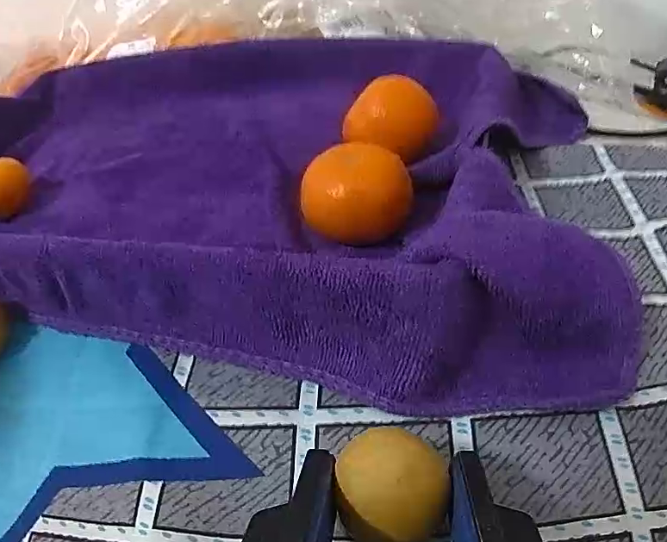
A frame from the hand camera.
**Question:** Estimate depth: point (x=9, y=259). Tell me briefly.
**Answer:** Close to 6.8 inches.

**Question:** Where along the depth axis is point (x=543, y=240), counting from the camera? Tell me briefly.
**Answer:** Approximately 5.3 inches.

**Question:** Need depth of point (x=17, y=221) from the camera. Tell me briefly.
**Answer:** About 9.7 inches.

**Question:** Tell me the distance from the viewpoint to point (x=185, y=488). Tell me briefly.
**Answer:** I'd estimate 5.2 inches.

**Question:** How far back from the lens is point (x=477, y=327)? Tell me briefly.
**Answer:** Roughly 5.2 inches from the viewpoint.

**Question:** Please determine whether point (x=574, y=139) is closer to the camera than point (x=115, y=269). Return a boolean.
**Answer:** false

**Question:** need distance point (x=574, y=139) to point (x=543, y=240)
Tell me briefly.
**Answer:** Around 5.8 inches.

